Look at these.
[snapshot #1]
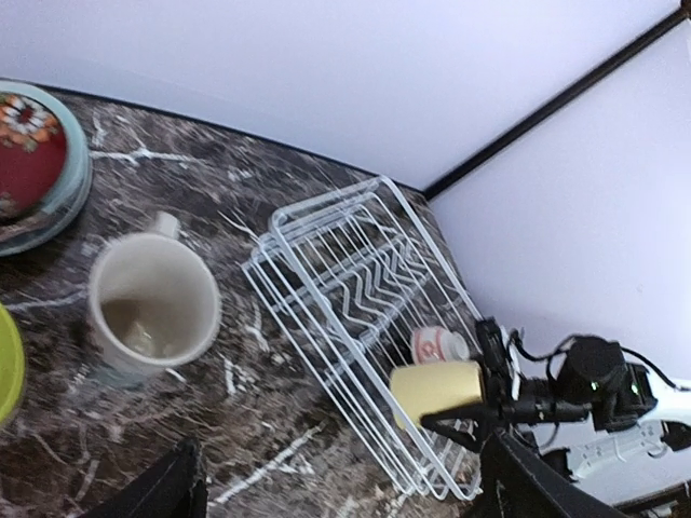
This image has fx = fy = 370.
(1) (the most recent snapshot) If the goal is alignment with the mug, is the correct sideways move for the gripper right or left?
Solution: Left.
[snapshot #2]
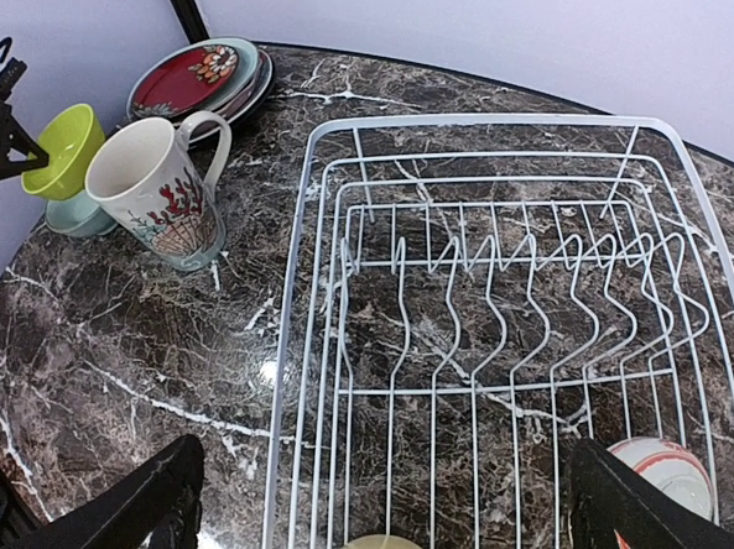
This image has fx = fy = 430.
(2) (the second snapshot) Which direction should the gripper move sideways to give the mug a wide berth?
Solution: Right.
